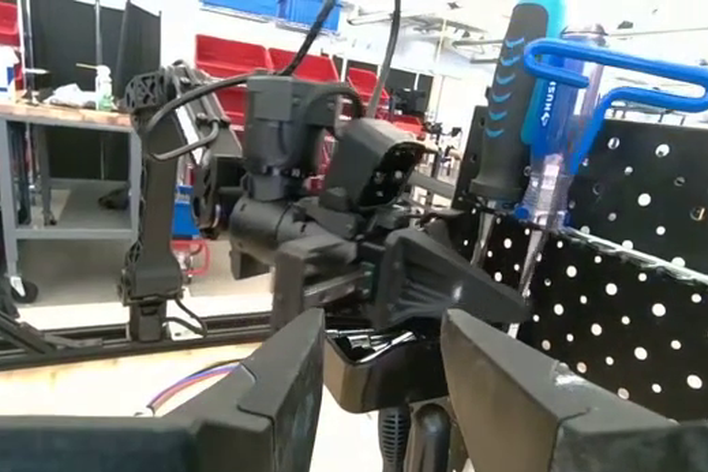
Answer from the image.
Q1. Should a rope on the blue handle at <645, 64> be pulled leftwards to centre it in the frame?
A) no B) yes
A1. B)

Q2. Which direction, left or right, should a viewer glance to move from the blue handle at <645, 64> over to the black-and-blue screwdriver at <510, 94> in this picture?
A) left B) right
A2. A)

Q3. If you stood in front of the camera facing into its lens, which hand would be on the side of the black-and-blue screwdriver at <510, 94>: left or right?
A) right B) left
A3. B)

